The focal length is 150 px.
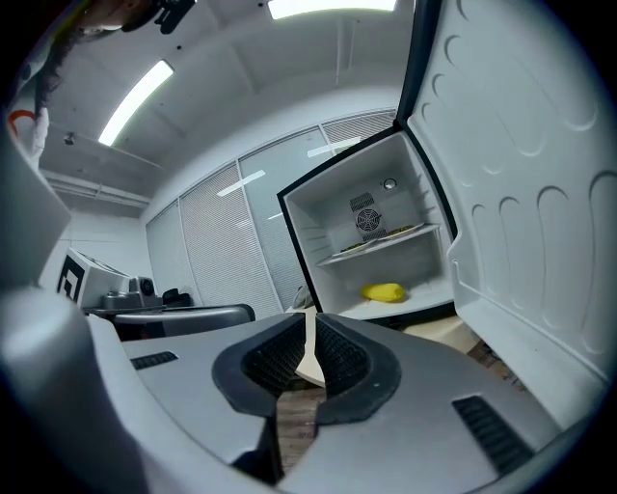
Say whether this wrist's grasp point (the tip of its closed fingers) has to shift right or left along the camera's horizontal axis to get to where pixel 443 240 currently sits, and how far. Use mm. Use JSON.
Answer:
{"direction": "right", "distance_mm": 325}

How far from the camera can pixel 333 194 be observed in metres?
0.531

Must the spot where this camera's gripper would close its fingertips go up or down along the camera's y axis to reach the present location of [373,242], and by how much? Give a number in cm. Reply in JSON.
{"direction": "up", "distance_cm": 5.4}

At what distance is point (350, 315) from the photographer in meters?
0.389

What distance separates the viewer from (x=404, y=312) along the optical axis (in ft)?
0.997

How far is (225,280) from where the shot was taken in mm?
1595

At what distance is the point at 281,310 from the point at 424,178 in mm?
1613

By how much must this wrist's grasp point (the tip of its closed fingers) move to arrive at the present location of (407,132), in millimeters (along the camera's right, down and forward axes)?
(209, -282, 118)

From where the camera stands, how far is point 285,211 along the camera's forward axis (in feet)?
1.460

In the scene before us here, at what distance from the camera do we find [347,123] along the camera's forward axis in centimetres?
147.9

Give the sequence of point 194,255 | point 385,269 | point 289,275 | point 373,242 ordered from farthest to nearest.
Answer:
1. point 194,255
2. point 289,275
3. point 385,269
4. point 373,242

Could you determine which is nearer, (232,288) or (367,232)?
(367,232)

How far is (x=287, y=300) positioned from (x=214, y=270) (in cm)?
100.5

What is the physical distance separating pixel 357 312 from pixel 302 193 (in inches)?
15.72

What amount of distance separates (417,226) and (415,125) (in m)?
0.242

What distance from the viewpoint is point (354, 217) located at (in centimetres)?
54.5

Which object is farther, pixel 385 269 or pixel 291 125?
pixel 291 125

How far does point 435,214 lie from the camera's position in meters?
0.279

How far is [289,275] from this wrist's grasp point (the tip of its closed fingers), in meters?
1.433

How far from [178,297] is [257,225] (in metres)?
1.618

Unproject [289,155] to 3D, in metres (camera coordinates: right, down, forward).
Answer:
(-0.236, -1.027, 1.555)

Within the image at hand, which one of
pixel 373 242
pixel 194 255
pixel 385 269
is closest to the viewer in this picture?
pixel 373 242

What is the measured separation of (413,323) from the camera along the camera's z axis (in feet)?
0.987

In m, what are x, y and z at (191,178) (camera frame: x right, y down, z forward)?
(-1.801, -0.990, 1.745)

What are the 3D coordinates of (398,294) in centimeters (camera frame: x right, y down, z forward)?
(23.7, 13.8, 34.1)

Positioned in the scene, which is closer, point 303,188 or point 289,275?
point 303,188

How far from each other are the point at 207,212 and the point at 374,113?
254.8 centimetres
